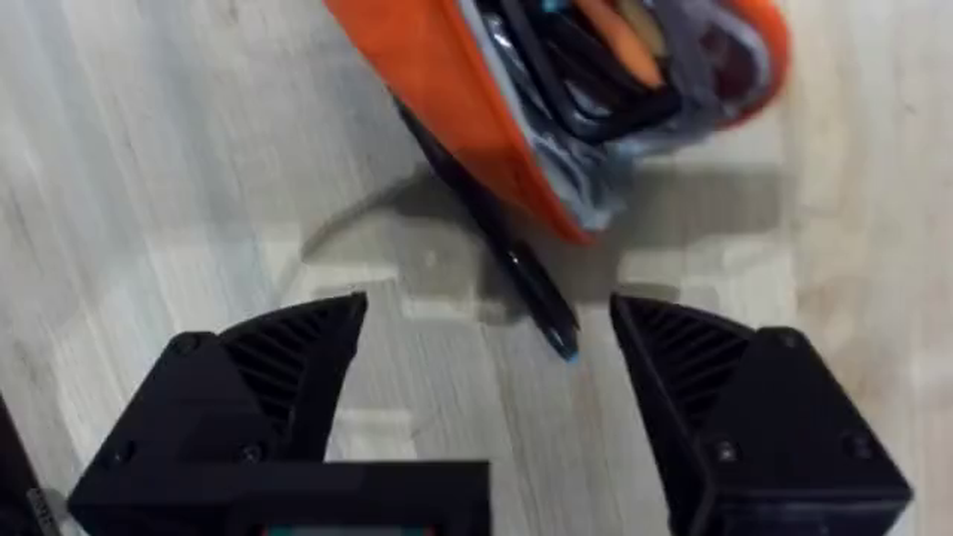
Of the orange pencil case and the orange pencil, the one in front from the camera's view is the orange pencil case.
